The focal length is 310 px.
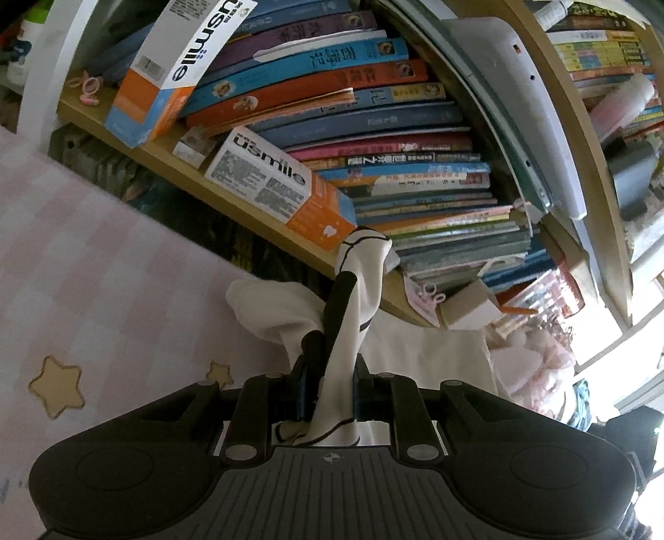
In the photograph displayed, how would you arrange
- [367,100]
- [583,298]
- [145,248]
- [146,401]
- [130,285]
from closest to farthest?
[146,401]
[130,285]
[145,248]
[367,100]
[583,298]

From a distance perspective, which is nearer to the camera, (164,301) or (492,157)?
(164,301)

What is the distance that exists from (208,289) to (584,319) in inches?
28.19

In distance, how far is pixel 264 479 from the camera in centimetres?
5.2

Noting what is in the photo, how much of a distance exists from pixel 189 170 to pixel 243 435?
0.746 ft

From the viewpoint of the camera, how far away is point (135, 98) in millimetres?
161

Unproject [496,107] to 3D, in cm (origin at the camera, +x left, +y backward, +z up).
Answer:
(-13.8, -20.5, 15.2)

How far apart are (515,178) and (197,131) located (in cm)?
29.7

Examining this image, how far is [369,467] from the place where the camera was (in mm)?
56

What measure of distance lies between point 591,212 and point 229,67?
0.47 m

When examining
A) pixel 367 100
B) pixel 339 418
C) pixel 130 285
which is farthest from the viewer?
pixel 367 100

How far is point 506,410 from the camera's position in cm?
7.2

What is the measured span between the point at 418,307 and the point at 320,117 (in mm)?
245

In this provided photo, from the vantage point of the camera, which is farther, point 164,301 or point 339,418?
point 164,301

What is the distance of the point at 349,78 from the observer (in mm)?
231

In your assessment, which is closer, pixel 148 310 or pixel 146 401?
pixel 146 401

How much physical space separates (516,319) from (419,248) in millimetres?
218

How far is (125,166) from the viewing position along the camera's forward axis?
0.24 meters

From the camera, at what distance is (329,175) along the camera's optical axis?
0.30 metres

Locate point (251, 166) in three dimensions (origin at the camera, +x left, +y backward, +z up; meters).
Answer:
(0.065, -0.230, 0.096)

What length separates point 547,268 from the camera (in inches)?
15.50

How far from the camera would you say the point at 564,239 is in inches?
16.68

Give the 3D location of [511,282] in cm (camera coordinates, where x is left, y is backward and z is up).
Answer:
(-26.6, -41.0, 0.6)
